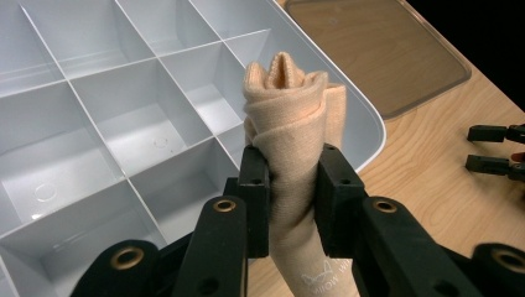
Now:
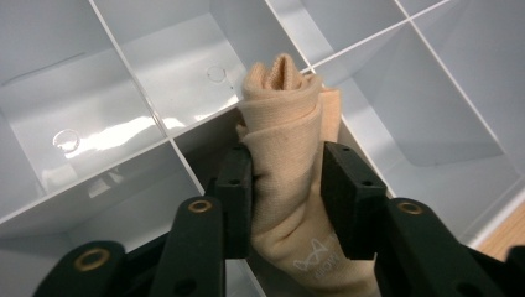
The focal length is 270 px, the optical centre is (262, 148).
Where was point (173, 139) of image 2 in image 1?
[129, 178]
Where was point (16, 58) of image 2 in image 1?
[17, 136]
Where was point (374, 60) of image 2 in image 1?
hidden
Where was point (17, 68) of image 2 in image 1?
[15, 143]
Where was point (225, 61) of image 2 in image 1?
[167, 133]
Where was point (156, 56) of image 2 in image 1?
[117, 131]
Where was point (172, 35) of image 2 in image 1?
[129, 117]
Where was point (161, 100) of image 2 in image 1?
[119, 161]
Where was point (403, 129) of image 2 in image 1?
hidden
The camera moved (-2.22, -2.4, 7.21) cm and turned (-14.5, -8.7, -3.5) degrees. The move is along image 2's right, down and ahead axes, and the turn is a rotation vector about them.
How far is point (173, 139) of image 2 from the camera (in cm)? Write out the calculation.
Same point in image 1: (129, 178)
Lens distortion: small
Without the rotation = (129, 178) rotated by (14.5, 8.7, 3.5) degrees = (177, 103)
Shift in y = 103 - 139 = -36 px
Pixels from centre = 103 - 148 = -45 px
Depth = (focal length * move down - pixels from centre * move ahead) / shift = (270 * (-2.4) - (-45) * 7.21) / (-36) = (-648 - (-324.45)) / (-36) = -323.55 / (-36) = 9.0 cm
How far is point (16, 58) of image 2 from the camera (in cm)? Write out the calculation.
Same point in image 1: (17, 136)
Lens distortion: small
Without the rotation = (17, 136) rotated by (14.5, 8.7, 3.5) degrees = (77, 58)
Shift in x = 77 - 16 = 61 px
Pixels from centre = 77 - 262 = -185 px
Depth = (focal length * move right - pixels from centre * move ahead) / shift = (270 * (-2.22) - (-185) * 7.21) / 61 = (-599.4 - (-1333.85)) / 61 = 734.45 / 61 = 12.0 cm
